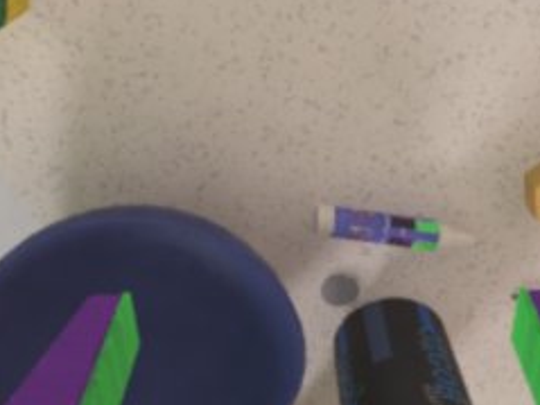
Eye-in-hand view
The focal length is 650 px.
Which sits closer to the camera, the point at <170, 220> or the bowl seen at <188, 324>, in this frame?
the point at <170, 220>
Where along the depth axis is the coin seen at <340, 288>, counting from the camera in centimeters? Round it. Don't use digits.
thirty-six centimetres
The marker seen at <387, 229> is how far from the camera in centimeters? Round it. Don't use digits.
thirty-three centimetres
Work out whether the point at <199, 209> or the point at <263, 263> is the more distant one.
the point at <199, 209>
